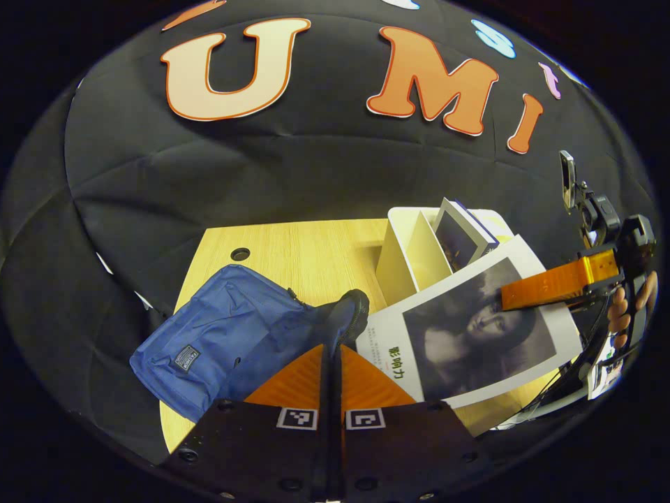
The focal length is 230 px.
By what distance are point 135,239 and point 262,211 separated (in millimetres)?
435

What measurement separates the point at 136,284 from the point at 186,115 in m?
0.671

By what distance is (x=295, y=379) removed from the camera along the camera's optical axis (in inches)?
3.68

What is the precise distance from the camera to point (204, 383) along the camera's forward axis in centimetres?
22.6

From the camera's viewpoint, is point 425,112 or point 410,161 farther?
point 410,161

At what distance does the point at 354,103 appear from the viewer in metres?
0.397

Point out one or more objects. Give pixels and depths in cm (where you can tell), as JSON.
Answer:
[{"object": "blue schoolbag", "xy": [215, 335], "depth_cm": 29.5}, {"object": "flat book", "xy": [473, 335]}, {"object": "pale wooden desk", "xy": [299, 251], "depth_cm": 60.5}]

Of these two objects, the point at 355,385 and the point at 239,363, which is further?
the point at 239,363

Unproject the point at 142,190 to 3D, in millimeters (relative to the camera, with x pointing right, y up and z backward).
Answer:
(-515, 195, -412)

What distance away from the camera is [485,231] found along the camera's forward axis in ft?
1.090

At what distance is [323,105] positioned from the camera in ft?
1.295

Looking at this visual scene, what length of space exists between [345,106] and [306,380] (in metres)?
0.541

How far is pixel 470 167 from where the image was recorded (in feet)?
1.849

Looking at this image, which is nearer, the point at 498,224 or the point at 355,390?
the point at 355,390

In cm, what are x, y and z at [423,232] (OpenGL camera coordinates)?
(20.2, 5.1, -48.0)

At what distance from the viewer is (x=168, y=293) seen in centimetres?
66.3

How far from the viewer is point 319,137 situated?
465 mm

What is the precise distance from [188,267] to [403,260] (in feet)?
2.232
